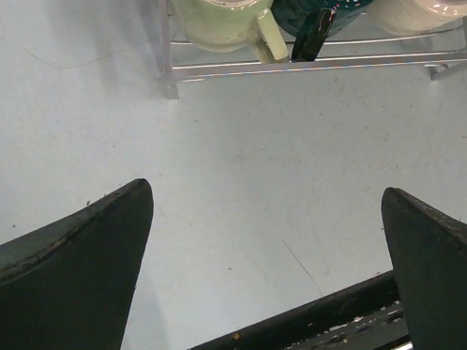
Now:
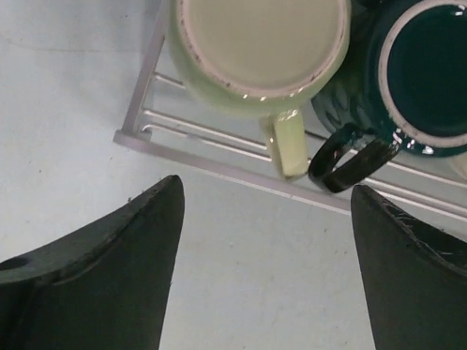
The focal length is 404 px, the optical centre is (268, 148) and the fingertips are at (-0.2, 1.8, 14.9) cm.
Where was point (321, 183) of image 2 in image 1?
[301, 59]
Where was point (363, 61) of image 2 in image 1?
out of view
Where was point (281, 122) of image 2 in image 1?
[260, 19]
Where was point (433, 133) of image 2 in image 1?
out of view
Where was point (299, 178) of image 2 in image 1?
[286, 61]
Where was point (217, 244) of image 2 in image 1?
[252, 151]
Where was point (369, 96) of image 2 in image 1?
out of view
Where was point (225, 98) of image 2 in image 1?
[223, 19]
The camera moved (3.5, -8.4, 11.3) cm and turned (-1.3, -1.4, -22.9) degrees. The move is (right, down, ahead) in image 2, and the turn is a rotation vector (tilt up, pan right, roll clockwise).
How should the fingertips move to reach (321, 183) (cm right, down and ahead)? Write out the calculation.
Same point in image 1: (301, 59)
Lens distortion: small
Corrected for the turn = (301, 59) rotated by (1.3, 1.4, 22.9) degrees = (345, 71)
Disparity in y = 71 - 183 = -112 px
Pixels from centre = 71 - 148 = -77 px
Depth = (focal length · move down - pixels from centre · move ahead) / disparity = (404 · (-8.4) - (-77) · 11.3) / (-112) = (-3393.6 - (-870.1)) / (-112) = -2523.5 / (-112) = 22.5 cm
Right of the camera = (x - centre x) · depth / focal length = (321 - 268) · 22.5 / 404 = 3.0 cm
Down from the camera = (y - centre y) · depth / focal length = (183 - 148) · 22.5 / 404 = 1.9 cm
From the fingertips = (right, down, depth) - fingertips = (3.0, 1.9, 22.5) - (-0.2, 1.8, 14.9) = (3.2, 0.1, 7.6) cm
Would the fingertips close on that exact spot? no
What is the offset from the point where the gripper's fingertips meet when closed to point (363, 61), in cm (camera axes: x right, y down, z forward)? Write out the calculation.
Same point in image 1: out of view, so can't triangulate
Estimated depth ≈ 18.7 cm
Right of the camera = (x - centre x) · depth / focal length = (363 - 268) · 18.7 / 404 = 4.4 cm
Down from the camera = (y - centre y) · depth / focal length = (61 - 148) · 18.7 / 404 = -4.0 cm
From the fingertips = (right, down, depth) - fingertips = (4.4, -4.0, 18.7) - (-0.2, 1.8, 14.9) = (4.6, -5.8, 3.8) cm
Would the fingertips close on that exact spot? no
